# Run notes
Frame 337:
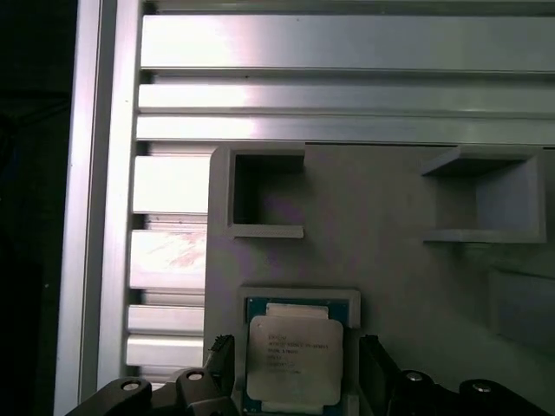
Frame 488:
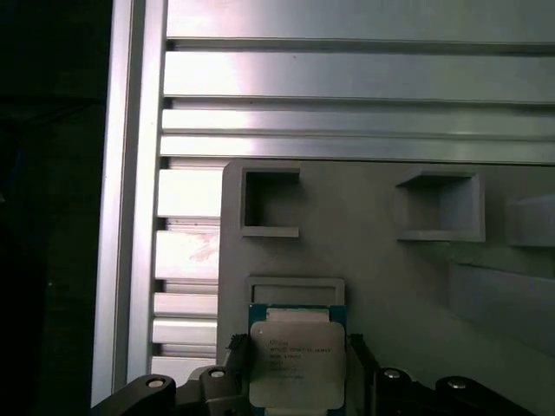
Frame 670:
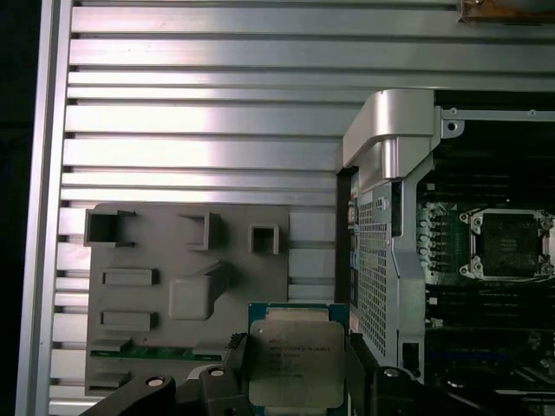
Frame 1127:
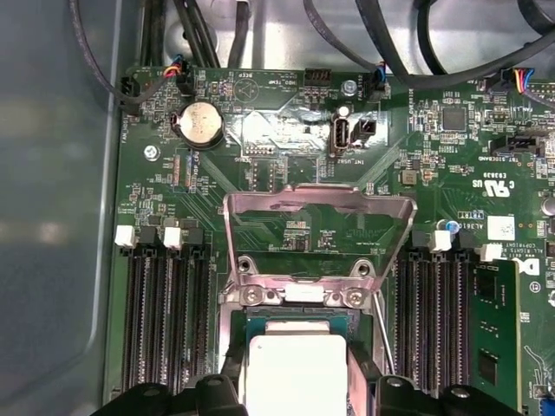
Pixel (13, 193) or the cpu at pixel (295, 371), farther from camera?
cpu at pixel (295, 371)
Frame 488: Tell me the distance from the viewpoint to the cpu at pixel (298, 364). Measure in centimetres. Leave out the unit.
15.2
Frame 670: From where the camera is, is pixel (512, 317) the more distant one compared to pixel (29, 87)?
No.
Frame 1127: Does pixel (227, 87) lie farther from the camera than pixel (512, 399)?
Yes.
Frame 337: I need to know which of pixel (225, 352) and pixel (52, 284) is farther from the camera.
pixel (52, 284)
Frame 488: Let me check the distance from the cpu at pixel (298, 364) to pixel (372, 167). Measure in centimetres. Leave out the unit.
12.4
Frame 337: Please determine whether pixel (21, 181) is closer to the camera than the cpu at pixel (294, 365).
No.
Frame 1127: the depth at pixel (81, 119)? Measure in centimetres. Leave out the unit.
14.0
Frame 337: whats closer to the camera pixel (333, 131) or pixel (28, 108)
pixel (333, 131)
